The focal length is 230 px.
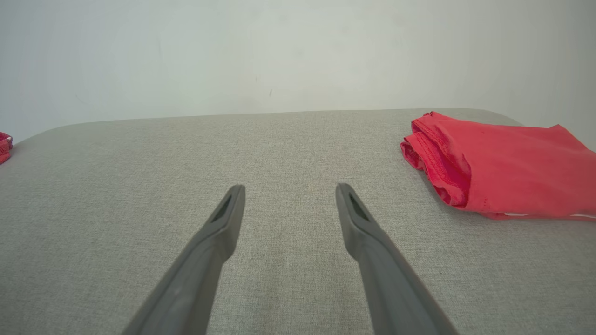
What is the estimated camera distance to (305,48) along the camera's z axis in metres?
0.531

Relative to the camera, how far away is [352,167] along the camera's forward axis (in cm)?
27.0

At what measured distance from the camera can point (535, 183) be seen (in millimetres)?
195

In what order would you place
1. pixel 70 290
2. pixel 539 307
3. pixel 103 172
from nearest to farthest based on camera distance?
pixel 539 307 < pixel 70 290 < pixel 103 172

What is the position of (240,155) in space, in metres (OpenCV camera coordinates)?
(-0.076, -0.039, 0.304)

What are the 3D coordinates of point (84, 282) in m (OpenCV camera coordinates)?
(-0.182, 0.084, 0.186)

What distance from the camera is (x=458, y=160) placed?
21.3cm

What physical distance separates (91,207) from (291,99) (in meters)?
0.485

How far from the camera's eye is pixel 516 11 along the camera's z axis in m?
0.449

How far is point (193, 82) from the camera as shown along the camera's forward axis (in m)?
0.594

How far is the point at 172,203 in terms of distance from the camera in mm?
242

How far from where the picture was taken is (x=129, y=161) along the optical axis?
0.311 m

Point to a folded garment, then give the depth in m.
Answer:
(498,164), 0.211 m

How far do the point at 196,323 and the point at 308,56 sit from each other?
23.34 inches

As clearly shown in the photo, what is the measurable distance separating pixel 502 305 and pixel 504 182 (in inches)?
4.11

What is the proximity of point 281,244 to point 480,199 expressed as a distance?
169 millimetres

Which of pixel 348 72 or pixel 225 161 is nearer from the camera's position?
pixel 225 161

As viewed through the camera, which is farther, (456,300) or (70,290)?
(70,290)
